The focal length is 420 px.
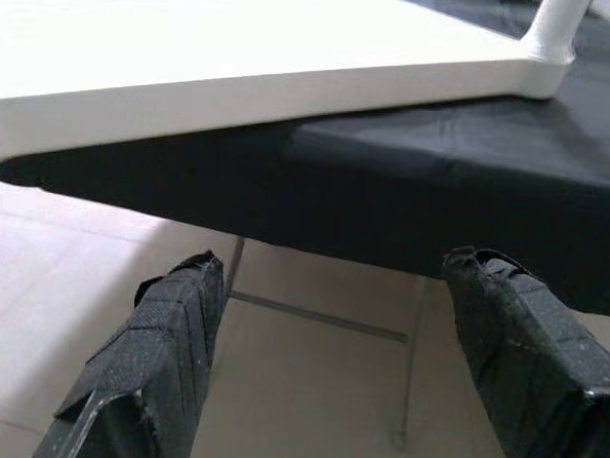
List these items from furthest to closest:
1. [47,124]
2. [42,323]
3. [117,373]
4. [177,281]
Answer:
[42,323]
[47,124]
[177,281]
[117,373]

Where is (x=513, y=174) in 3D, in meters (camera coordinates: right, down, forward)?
(0.110, -0.029, 0.219)

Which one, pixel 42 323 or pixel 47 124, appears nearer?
pixel 47 124

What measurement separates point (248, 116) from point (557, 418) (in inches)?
7.96

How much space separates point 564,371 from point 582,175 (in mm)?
198

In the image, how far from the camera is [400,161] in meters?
0.229

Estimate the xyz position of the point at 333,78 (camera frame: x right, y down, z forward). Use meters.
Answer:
(0.017, -0.088, 0.239)

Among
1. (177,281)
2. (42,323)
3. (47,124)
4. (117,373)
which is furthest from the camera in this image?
(42,323)

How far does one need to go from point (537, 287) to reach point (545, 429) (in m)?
0.024

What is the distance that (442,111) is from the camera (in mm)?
271

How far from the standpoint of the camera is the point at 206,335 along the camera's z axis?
0.089 meters

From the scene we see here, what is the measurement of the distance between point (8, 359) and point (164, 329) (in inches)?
39.32

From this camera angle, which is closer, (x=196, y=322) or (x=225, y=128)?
(x=196, y=322)

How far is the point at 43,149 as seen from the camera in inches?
7.66

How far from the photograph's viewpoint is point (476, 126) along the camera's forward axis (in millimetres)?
257

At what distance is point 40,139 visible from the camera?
19.0cm

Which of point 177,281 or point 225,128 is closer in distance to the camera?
point 177,281

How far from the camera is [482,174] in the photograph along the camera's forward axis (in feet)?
0.724

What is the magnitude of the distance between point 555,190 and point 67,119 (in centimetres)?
24.6

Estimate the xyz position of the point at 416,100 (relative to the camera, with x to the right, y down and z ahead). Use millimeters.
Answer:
(74, -85, 272)

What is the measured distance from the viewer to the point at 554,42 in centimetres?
29.4

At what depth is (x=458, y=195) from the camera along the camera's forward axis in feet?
0.748

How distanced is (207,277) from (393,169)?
0.161m
